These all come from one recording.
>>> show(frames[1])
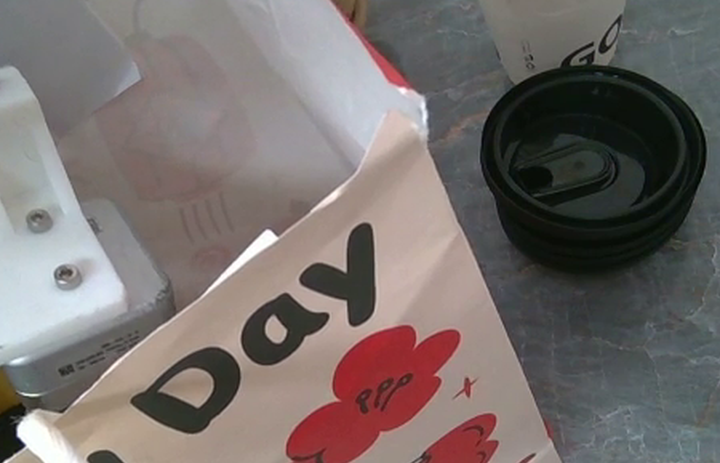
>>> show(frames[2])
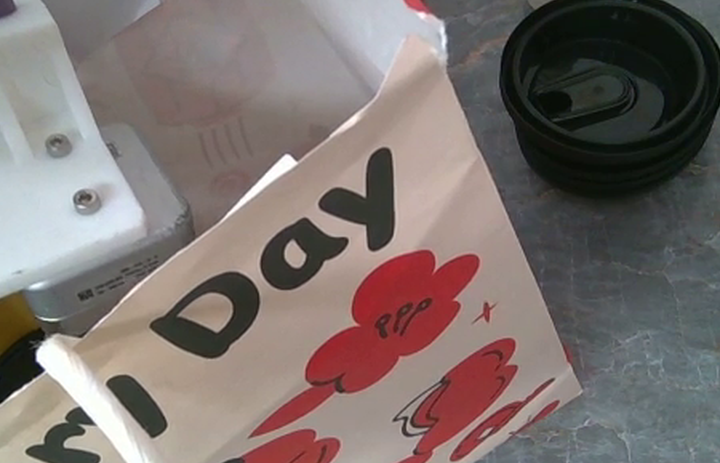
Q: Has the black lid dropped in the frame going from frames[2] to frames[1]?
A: yes
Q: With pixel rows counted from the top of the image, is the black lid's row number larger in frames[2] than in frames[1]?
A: no
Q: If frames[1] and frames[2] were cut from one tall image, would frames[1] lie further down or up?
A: up
